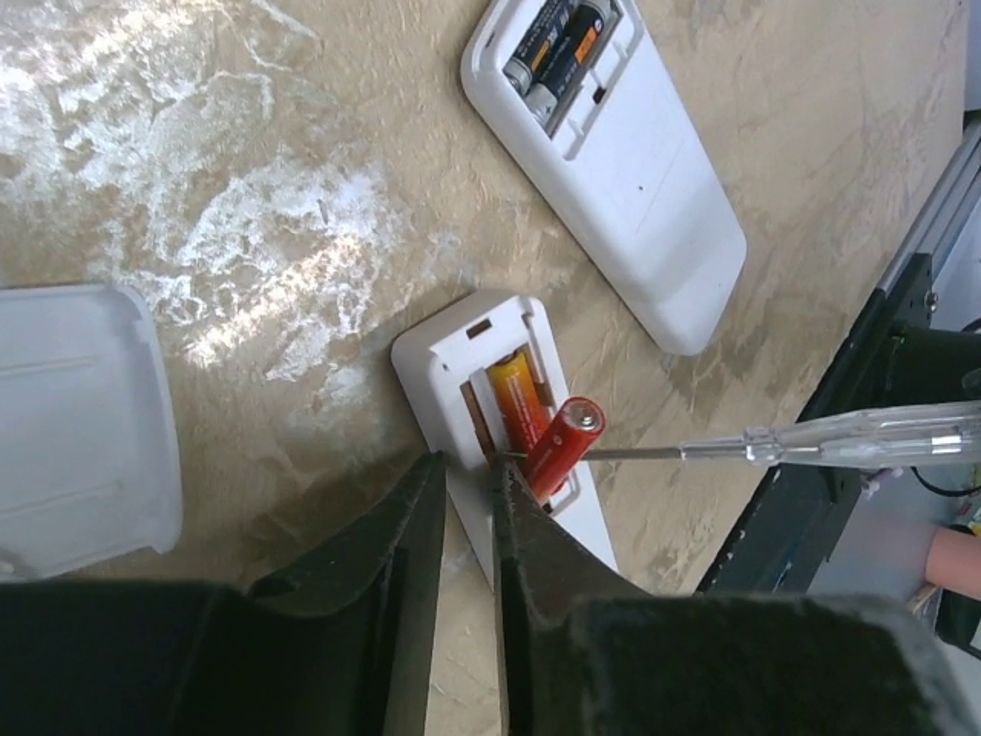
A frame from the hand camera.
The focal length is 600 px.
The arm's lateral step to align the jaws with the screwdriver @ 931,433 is 10.5cm to the right.
